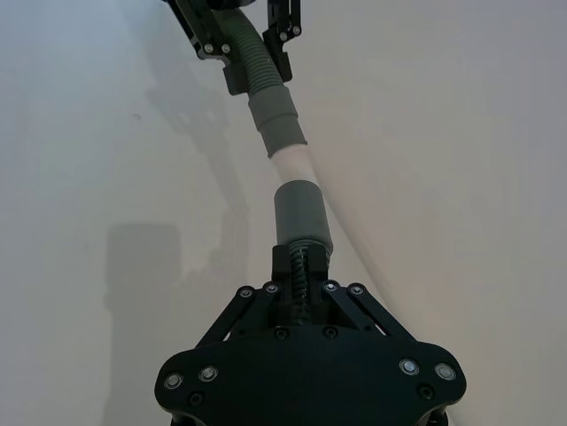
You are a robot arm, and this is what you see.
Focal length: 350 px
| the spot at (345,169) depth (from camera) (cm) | 45 |
